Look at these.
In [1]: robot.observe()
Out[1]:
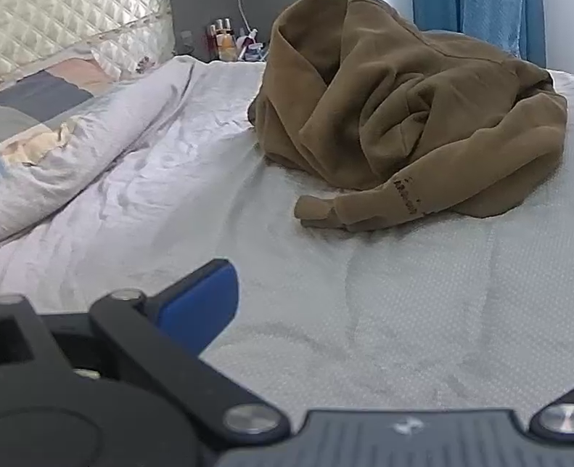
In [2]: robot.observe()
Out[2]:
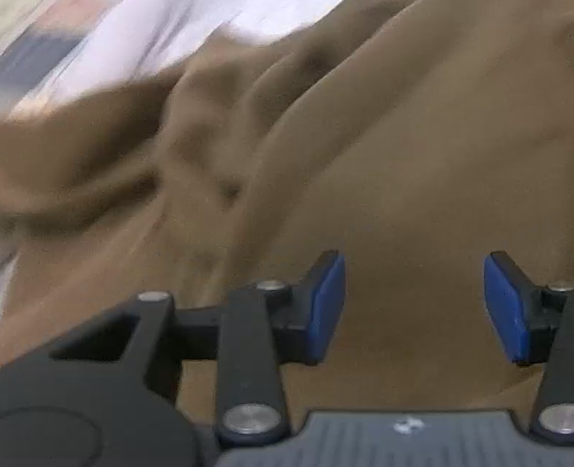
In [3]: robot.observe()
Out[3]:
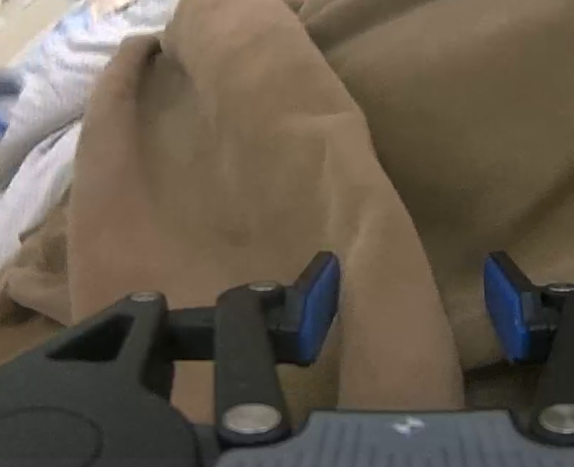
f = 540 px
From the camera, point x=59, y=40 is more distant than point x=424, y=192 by 14.1 inches.
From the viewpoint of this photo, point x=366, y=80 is 9.0 inches away.
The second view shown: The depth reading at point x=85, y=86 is 27.2 inches.
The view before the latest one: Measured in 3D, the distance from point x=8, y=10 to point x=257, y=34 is 25.2 inches.
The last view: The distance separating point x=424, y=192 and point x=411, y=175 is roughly 0.4 inches.
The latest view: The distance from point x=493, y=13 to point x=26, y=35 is 28.5 inches.
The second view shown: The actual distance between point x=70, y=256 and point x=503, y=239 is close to 16.9 inches.
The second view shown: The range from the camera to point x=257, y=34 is 26.4 inches.
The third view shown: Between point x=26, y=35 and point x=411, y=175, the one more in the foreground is point x=411, y=175.
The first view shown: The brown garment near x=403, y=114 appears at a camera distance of 25.1 inches.
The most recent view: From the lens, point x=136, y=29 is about 22.1 inches away.
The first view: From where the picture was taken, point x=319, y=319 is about 19.7 inches away.
